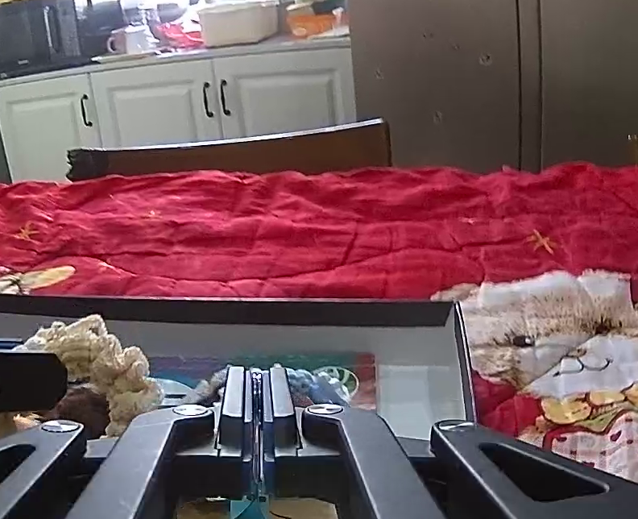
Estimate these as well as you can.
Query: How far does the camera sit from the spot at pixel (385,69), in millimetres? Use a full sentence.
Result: The distance between the lens and the spot at pixel (385,69) is 1337 millimetres.
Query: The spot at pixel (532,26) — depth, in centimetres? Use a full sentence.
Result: The spot at pixel (532,26) lies at roughly 122.8 centimetres from the camera.
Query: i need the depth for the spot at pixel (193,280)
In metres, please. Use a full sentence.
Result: Measured from the camera, the spot at pixel (193,280) is 0.434 metres away.
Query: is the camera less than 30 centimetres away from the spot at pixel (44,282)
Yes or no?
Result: No.
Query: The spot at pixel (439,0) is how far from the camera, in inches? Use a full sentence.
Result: Measured from the camera, the spot at pixel (439,0) is 49.0 inches away.
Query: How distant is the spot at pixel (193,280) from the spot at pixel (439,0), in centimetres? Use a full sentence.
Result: The spot at pixel (439,0) and the spot at pixel (193,280) sit about 107.0 centimetres from each other.
